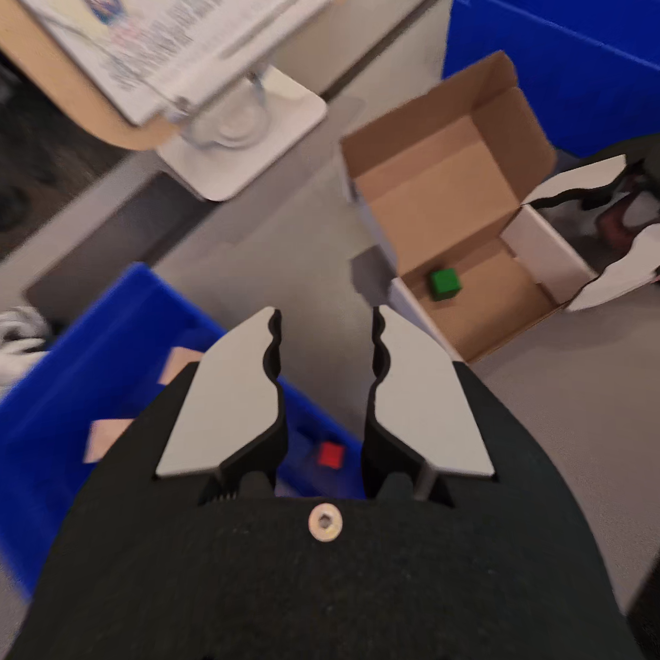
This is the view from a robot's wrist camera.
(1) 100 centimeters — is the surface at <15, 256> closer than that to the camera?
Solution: Yes.
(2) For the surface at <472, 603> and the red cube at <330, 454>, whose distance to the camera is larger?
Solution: My answer is the red cube at <330, 454>.
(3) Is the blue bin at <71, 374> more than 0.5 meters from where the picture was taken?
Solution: No.
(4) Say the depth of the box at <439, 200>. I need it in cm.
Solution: The camera is 26.9 centimeters from the box at <439, 200>.
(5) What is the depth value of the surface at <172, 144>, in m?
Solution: Roughly 0.410 meters.
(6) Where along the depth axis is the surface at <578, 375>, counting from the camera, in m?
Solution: I'd say 0.278 meters.
